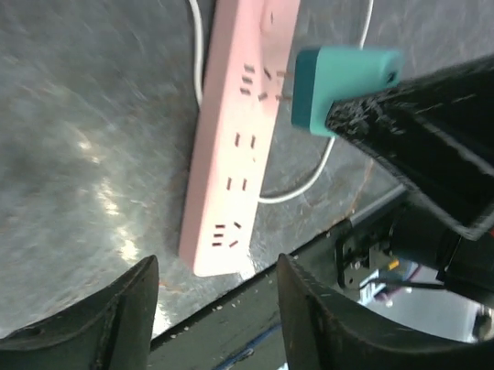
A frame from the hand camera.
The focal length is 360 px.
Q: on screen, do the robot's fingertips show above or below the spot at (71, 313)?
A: above
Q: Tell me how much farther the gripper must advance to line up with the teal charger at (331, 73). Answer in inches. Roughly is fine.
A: 3 inches
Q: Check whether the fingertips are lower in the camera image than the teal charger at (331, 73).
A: yes
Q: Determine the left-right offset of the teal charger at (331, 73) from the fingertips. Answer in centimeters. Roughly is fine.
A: right: 5 centimeters
